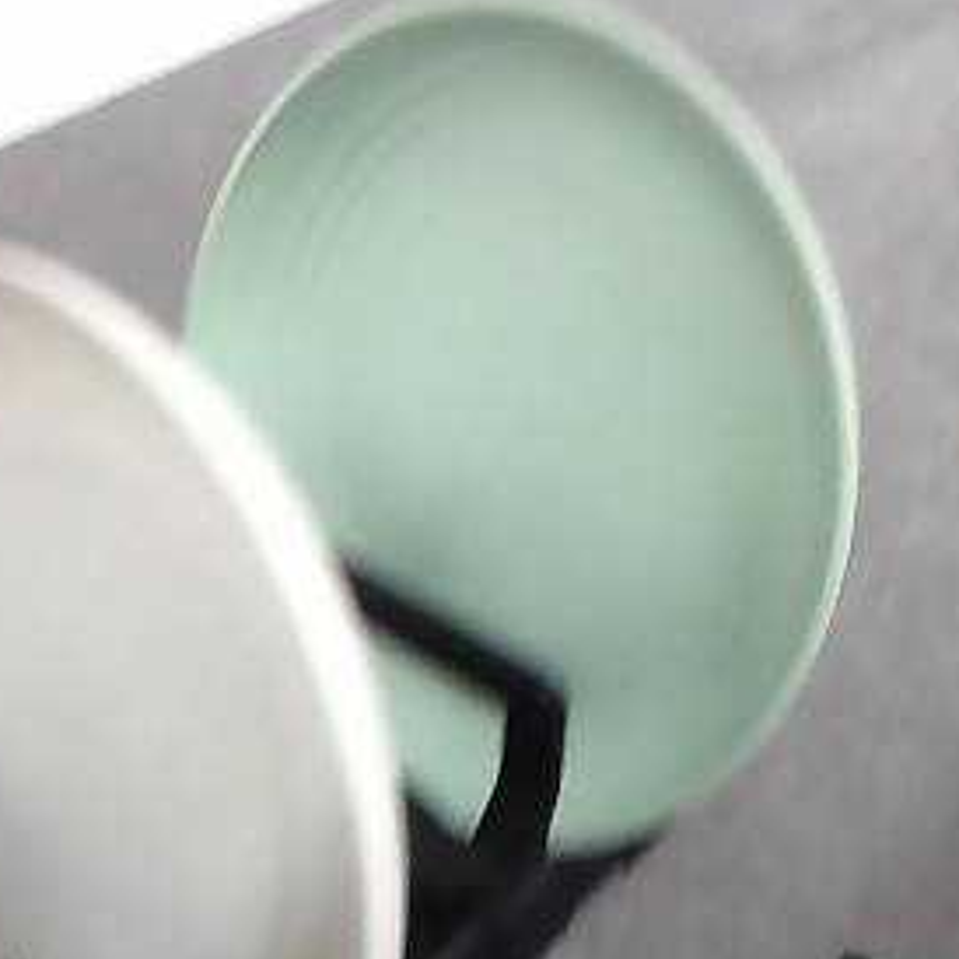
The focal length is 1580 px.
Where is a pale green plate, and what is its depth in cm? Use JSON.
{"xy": [516, 299], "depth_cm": 39.7}
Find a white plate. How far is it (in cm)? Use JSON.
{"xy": [40, 694], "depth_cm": 33.2}
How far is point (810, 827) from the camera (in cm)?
43.3
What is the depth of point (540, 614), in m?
0.41
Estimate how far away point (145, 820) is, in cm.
32.1
